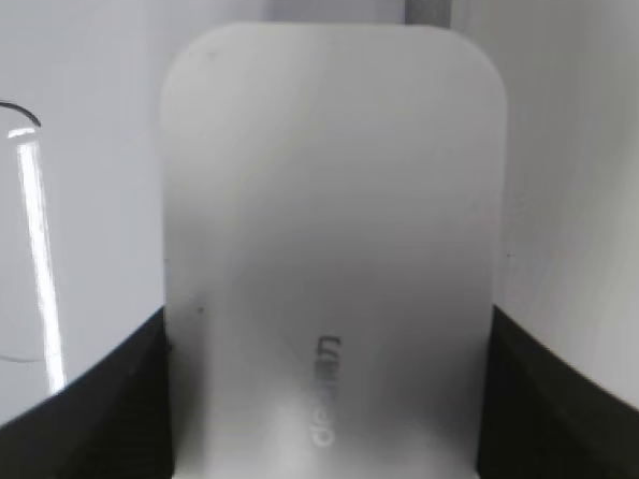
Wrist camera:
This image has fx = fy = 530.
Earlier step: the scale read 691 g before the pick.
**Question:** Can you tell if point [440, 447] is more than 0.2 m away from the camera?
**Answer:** no

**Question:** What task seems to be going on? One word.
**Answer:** Grasping

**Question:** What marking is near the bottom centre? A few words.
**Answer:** Grey lettering, turned sideways

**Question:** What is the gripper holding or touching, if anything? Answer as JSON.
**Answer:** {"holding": "white object with rounded corners"}

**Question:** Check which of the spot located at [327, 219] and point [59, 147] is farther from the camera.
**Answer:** point [59, 147]

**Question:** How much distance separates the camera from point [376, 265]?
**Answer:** 0.097 m

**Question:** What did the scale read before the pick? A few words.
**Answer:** It read 691 g

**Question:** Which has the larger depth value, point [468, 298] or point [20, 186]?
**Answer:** point [20, 186]

